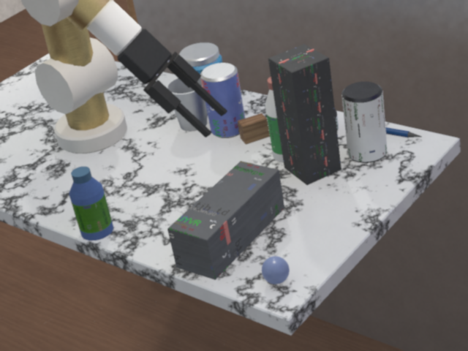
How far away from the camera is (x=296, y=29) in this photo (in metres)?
2.10

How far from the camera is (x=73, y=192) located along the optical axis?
1509 mm

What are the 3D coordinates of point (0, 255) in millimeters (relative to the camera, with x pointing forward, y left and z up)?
(3055, 735, -252)

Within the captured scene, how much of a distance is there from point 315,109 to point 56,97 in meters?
0.50

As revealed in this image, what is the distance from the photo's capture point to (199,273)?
142.6cm

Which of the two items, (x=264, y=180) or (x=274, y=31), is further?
(x=274, y=31)

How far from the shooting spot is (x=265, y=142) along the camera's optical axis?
1716mm

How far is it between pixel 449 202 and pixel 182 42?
74.5 centimetres

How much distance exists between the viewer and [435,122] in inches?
78.64

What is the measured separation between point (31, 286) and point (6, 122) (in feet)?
3.50

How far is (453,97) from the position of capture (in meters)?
1.94

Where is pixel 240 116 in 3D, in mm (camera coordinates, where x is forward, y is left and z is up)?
(1736, -11, 105)

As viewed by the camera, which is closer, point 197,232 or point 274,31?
point 197,232

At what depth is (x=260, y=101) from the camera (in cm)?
184.7

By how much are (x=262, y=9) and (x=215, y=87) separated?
496mm

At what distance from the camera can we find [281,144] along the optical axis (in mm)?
1611

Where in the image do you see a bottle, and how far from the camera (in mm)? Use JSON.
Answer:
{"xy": [90, 205], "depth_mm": 1510}

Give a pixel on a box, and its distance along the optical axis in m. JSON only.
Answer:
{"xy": [226, 219], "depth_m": 1.409}

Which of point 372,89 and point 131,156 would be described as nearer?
point 372,89
